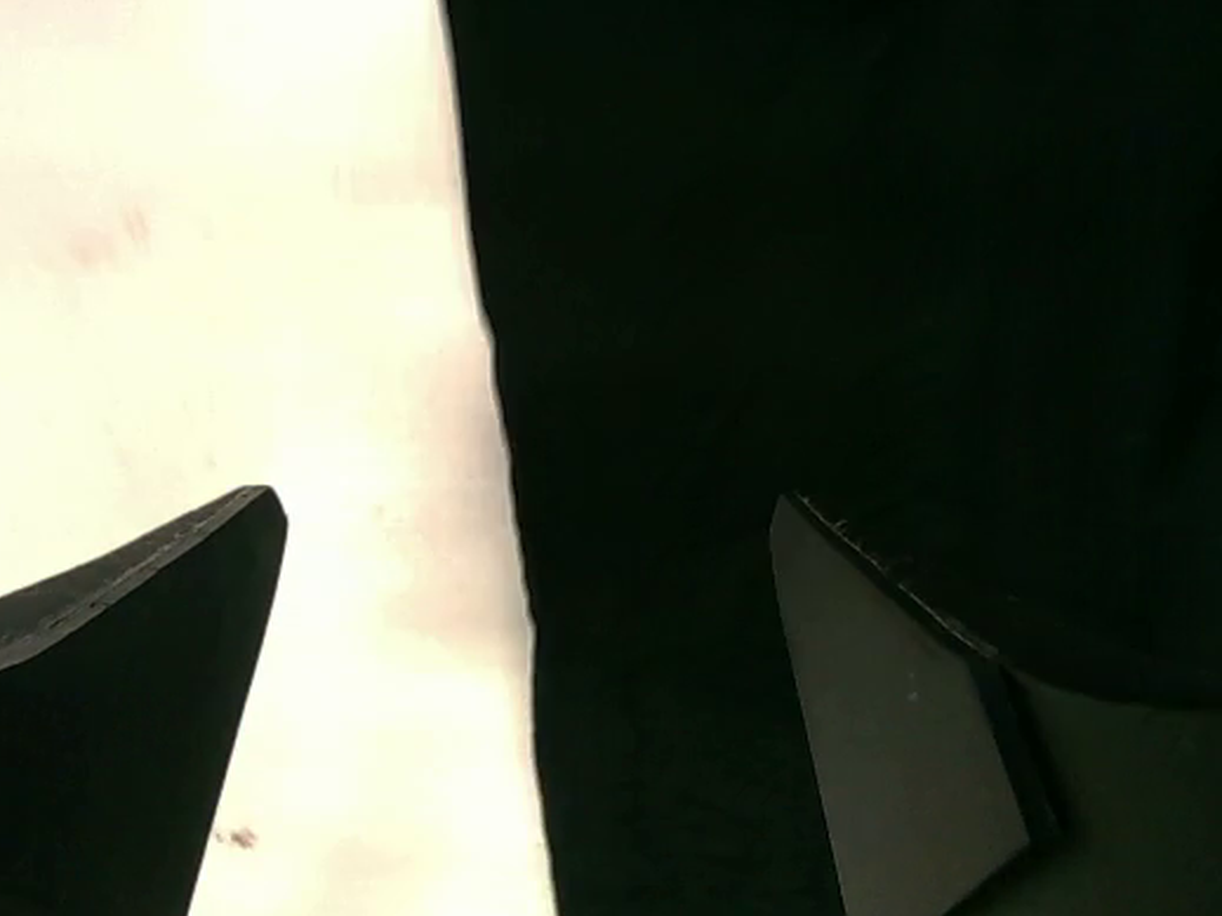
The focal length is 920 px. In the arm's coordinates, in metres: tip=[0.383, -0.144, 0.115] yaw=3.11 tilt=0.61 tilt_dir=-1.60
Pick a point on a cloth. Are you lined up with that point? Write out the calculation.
Cloth: pixel (869, 180)
Spot straight below the gripper: (536, 375)
Offset right in the image ~ 0.078 m
Offset up in the image ~ 0.051 m
Image right, in the arm's axes = (cos(yaw), sin(yaw)) = (cos(3.11), sin(3.11)) = (-1.000, 0.032)
Image up, in the arm's axes = (-sin(yaw), cos(yaw)) = (-0.032, -1.000)
Move = offset right * image right + offset up * image up = 0.078 * (-1.000, 0.032) + 0.051 * (-0.032, -1.000) = (-0.080, -0.049) m
Target = tip + move = (0.383, -0.144) + (-0.080, -0.049) = (0.303, -0.193) m
Length of the move = sqrt((-0.080)**2 + (-0.049)**2) = 0.094 m
Lined up (within 0.02 m)? 0.094 >= 0.02, so no
